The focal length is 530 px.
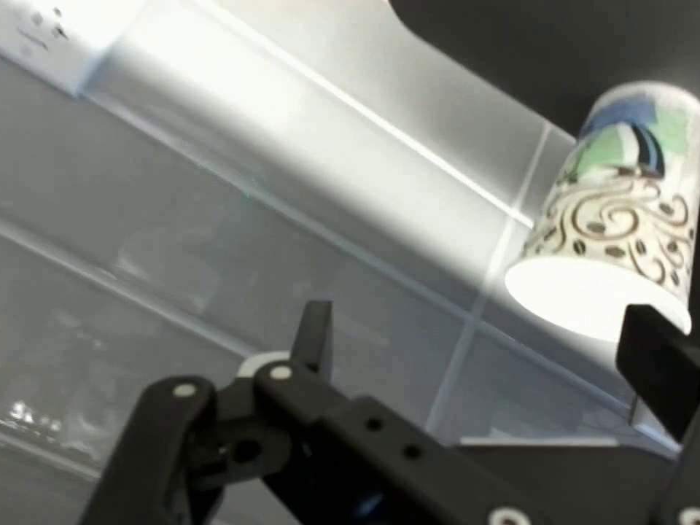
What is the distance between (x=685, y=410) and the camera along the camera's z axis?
12.5cm

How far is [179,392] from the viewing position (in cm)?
10.6

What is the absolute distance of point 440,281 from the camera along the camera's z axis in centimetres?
42.9

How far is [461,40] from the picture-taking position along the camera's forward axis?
297 millimetres

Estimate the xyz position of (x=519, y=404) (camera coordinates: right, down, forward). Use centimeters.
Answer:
(14.1, 11.8, 43.8)

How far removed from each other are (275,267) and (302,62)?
0.16 metres

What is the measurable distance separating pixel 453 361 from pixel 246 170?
21.8cm

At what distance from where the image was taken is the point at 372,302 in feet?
1.35

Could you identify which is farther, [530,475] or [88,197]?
[88,197]

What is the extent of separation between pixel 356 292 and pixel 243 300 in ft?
0.28

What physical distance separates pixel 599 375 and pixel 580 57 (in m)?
0.29

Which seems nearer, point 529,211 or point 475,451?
point 475,451

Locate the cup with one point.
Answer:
(620,197)

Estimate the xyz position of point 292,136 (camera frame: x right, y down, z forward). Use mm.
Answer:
(-43, -95, 405)

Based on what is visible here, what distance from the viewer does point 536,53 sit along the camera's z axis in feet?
0.92

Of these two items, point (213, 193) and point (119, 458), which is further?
point (213, 193)

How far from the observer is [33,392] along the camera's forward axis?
13.41 inches

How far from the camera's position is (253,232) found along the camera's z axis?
0.39m
